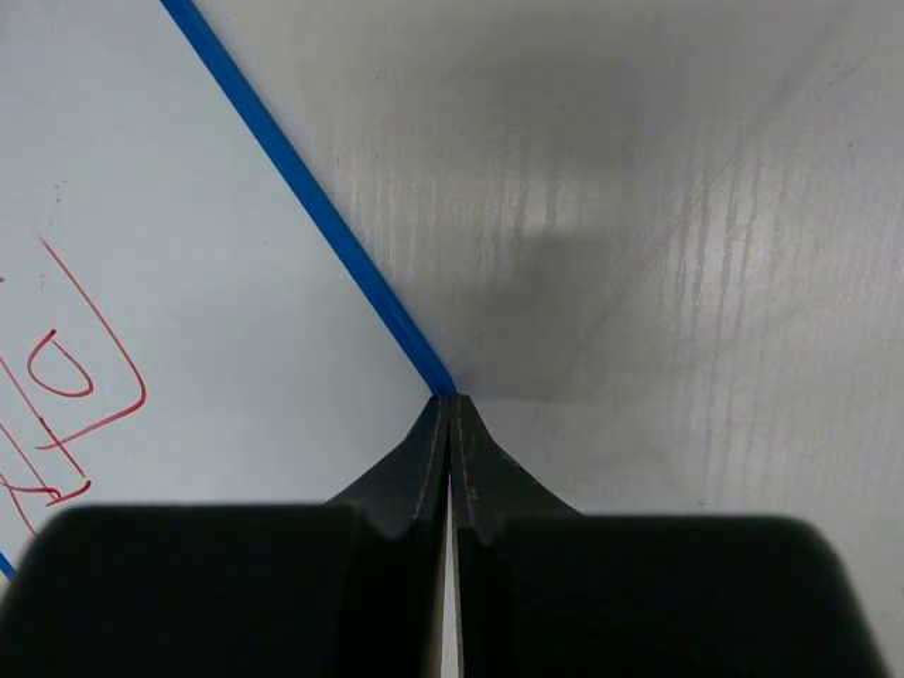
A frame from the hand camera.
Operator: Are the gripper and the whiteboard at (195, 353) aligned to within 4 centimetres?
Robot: no
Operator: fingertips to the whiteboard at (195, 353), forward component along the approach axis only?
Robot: I'd say 1.1 inches.
